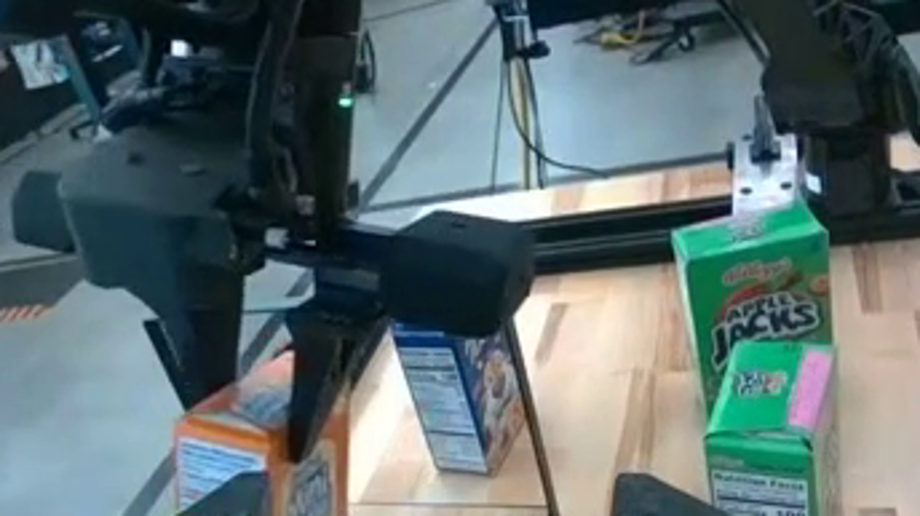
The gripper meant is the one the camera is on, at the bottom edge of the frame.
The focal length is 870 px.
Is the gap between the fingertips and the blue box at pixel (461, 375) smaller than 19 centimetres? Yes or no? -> No.
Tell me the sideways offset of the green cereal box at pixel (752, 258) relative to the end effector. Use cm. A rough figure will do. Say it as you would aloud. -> Nineteen centimetres right.
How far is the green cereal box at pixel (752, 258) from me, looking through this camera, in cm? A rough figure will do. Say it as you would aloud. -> Forty-six centimetres.
